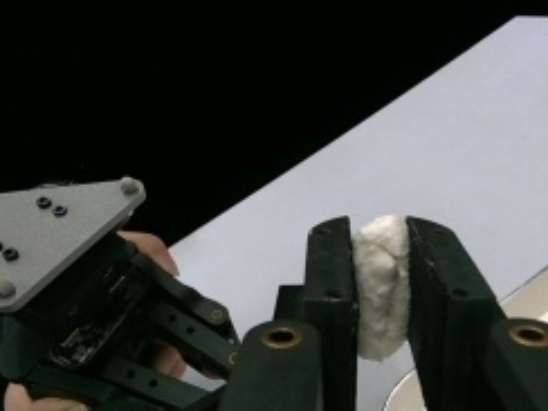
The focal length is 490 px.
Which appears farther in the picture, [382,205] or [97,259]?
[382,205]

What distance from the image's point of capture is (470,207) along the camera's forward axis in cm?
32.0

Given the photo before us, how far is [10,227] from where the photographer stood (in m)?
0.174

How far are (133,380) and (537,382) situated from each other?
6.81 inches

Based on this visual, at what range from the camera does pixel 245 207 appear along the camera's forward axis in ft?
1.691

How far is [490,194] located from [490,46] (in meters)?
0.275

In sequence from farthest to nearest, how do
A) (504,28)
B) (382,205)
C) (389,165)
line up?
(504,28) > (389,165) > (382,205)

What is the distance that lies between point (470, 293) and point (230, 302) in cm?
32.8

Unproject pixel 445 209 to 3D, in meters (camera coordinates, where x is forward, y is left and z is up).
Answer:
(0.332, -0.121, -0.003)

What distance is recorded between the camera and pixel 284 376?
0.061m

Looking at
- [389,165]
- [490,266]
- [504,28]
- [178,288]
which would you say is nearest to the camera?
[178,288]

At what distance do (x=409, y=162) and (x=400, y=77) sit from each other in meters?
0.797

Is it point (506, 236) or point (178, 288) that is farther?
point (506, 236)

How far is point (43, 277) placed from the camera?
162 millimetres

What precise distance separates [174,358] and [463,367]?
0.191 m

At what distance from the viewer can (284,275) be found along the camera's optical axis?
37.7 centimetres

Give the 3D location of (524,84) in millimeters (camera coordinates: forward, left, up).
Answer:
(410, -221, 107)

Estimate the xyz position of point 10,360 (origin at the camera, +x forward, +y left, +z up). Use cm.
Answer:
(20.1, 10.2, -6.1)

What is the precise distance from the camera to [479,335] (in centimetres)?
7.1

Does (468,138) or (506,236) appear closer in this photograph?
(506,236)

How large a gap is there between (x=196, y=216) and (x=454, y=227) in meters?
0.882

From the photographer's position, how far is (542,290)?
221 mm

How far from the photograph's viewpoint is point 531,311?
0.724 feet
